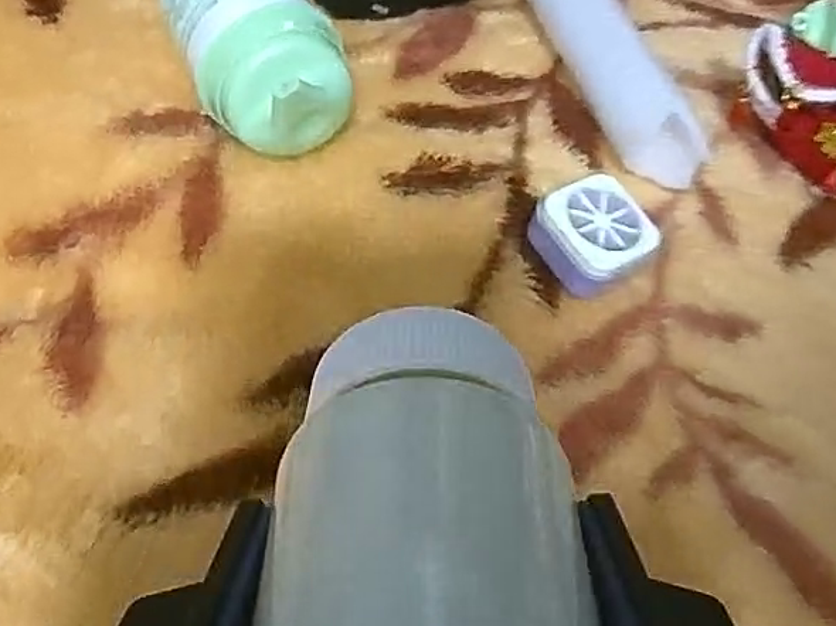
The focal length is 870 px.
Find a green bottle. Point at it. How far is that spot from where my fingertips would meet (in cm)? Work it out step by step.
Where the fingertips would meet: at (428, 541), depth ≈ 13.1 cm
Green bottle: at (262, 61), depth ≈ 24.6 cm
Ahead = object depth − fingertip depth = 24.6 − 13.1 = 11.5 cm
Right of the fingertips ≈ -4.9 cm
Down from the fingertips ≈ -10.9 cm
Total distance = √(ahead² + right² + down²) = √(11.5² + (-4.9)² + (-10.9)²) = 16.6 cm
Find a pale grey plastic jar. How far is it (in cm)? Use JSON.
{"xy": [425, 571], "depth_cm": 8.8}
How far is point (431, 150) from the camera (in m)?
0.28
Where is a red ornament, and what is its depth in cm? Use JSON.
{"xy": [829, 104], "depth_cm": 28.7}
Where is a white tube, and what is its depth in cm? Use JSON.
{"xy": [617, 68], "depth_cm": 28.9}
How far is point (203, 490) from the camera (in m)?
0.19
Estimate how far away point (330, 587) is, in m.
0.09
